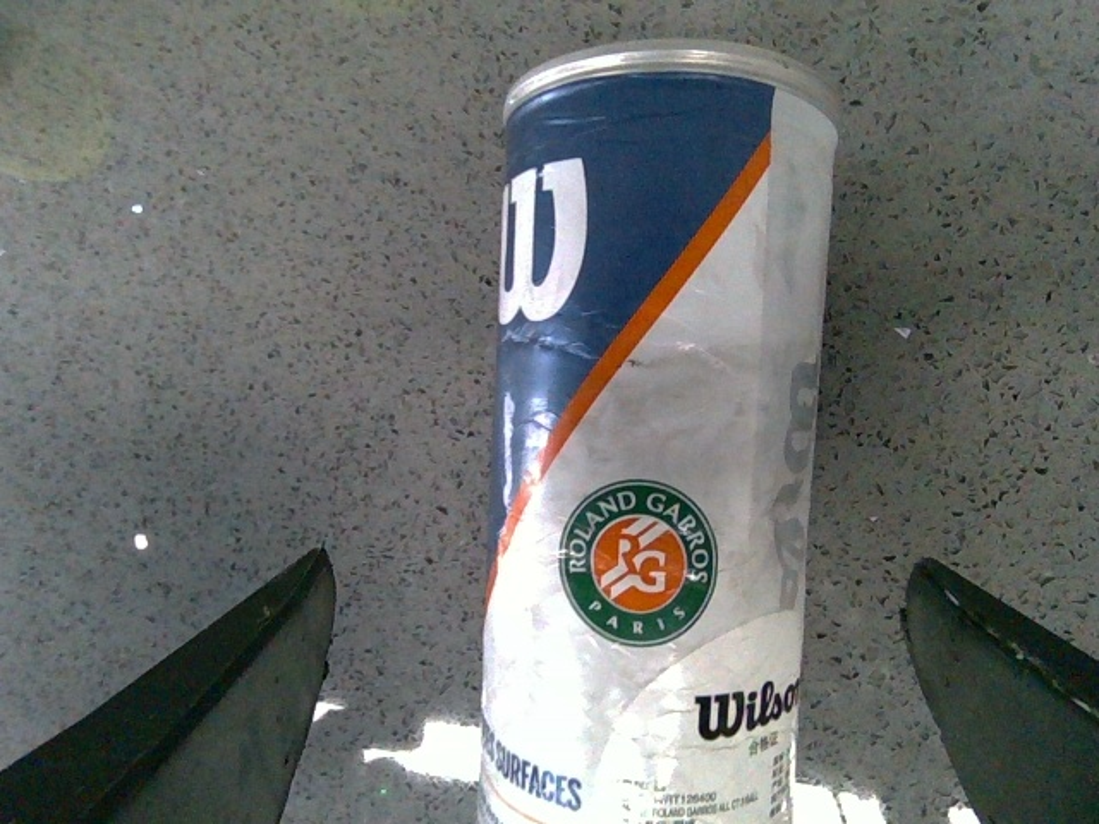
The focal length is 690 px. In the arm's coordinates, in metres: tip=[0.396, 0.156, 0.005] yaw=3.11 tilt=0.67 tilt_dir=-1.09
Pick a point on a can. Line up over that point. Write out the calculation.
Can: pixel (665, 210)
Where the gripper would land: (642, 551)
Error right in the image ≈ 0.004 m
Error up in the image ≈ 0.060 m
Image right, in the arm's axes = (cos(yaw), sin(yaw)) = (cos(3.11), sin(3.11)) = (-1.000, 0.032)
Image up, in the arm's axes = (-sin(yaw), cos(yaw)) = (-0.032, -1.000)
Move = error right × image right + error up × image up = 0.004 × (-1.000, 0.032) + 0.060 × (-0.032, -1.000) = (-0.006, -0.060) m
New position = tip + move = (0.396, 0.156) + (-0.006, -0.060) = (0.390, 0.096) m
Length of the move = √((-0.006)² + (-0.060)²) = 0.060 m
Lined up before the move (within 0.02 m)? 0.060 ≥ 0.02, so no
